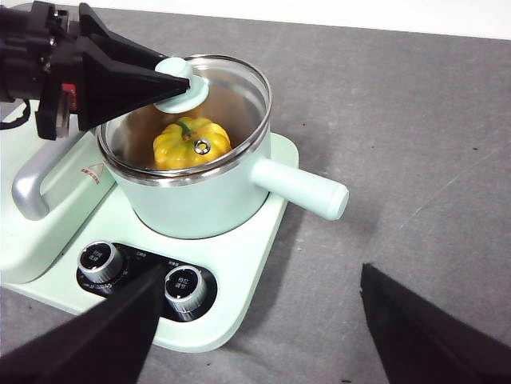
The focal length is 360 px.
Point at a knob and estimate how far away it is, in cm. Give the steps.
Location: (100, 260)
Opposite edges: (87, 246), (113, 277)
Apparent size = √((113 - 87)² + (277 - 246)²) = 40 px
Real size ≈ 3.6 cm
Depth = focal length · real size / apparent size = 360 · 3.6 / 40 = 32.4 cm
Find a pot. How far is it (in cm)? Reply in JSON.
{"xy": [200, 202], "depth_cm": 30.3}
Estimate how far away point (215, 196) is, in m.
0.303
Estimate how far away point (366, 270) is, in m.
0.117
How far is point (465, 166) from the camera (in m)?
0.450
